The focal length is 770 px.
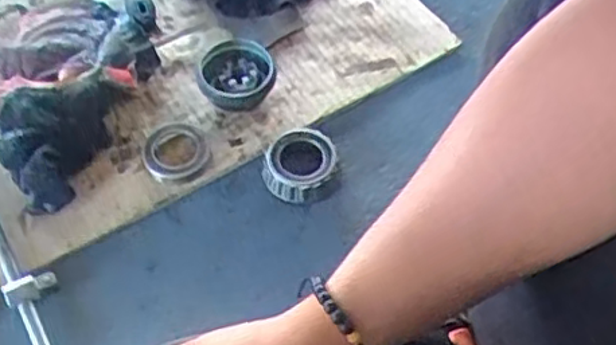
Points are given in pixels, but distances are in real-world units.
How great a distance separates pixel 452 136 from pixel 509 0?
46.3 cm

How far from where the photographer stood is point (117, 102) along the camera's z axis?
0.72 meters

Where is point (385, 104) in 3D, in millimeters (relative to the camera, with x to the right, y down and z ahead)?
(73, -65, 737)

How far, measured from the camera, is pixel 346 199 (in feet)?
2.23

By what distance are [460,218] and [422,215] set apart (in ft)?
0.07

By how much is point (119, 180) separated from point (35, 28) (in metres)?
0.18

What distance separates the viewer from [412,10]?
81.2 cm

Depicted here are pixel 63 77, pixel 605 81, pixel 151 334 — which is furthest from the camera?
pixel 63 77

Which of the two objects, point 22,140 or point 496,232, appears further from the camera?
point 22,140

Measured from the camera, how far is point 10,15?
30.64 inches

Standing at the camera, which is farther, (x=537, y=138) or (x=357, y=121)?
(x=357, y=121)

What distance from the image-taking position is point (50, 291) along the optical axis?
0.62 metres

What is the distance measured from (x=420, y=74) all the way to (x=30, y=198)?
380 millimetres

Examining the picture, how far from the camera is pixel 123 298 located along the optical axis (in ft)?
2.07

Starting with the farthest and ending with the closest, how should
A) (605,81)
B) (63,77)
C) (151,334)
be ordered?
1. (63,77)
2. (151,334)
3. (605,81)

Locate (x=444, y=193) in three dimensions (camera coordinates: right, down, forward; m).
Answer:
(0.071, 0.011, 0.406)

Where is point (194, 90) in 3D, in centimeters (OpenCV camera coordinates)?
(-11.0, -7.9, 74.4)

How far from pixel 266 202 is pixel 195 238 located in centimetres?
7.0

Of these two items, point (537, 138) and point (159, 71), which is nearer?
point (537, 138)

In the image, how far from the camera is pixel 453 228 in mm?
399

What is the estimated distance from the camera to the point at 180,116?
2.363 feet

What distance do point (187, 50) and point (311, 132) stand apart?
164mm

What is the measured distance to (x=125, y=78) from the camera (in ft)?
2.36
